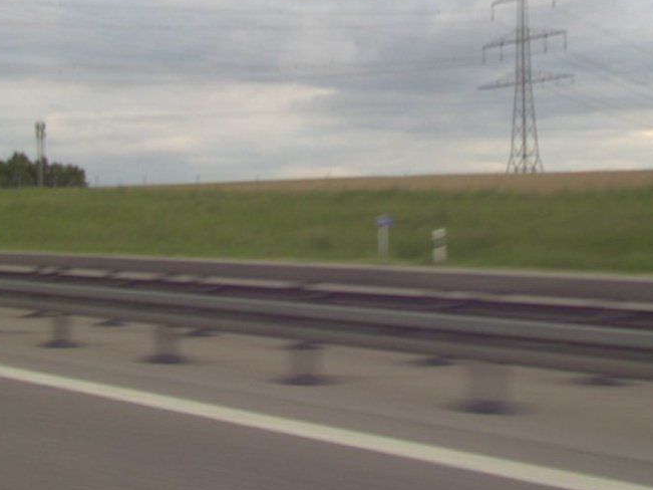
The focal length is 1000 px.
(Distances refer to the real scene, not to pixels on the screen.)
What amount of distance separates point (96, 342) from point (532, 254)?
16.6 m

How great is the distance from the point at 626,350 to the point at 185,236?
3437cm

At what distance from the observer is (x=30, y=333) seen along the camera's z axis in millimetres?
13407

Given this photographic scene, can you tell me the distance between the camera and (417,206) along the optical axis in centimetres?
4124

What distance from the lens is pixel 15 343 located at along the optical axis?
1216 centimetres

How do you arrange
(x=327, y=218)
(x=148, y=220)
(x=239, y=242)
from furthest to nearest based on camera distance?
(x=148, y=220) → (x=327, y=218) → (x=239, y=242)

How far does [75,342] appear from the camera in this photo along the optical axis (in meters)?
12.0

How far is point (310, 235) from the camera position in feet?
126

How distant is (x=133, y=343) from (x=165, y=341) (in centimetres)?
62

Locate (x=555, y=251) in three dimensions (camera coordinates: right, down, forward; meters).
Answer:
(6.05, 0.15, 26.21)

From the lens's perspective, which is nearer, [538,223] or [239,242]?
[538,223]

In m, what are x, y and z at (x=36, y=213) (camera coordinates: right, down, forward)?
(-15.78, -1.74, 55.13)

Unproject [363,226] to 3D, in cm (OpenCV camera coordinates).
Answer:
(142, -69, 3805)

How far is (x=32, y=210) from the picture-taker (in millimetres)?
57006

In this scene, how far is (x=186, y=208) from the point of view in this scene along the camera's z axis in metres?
48.8

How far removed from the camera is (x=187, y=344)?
12374 mm

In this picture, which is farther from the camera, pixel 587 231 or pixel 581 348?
pixel 587 231

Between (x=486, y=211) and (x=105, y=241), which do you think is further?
(x=105, y=241)

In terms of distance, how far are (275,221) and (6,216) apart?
69.9ft

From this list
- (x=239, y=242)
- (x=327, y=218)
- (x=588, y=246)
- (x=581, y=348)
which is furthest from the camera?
(x=327, y=218)

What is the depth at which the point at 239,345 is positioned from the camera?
1230 cm

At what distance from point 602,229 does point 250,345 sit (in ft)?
63.9

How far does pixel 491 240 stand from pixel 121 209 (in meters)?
26.4
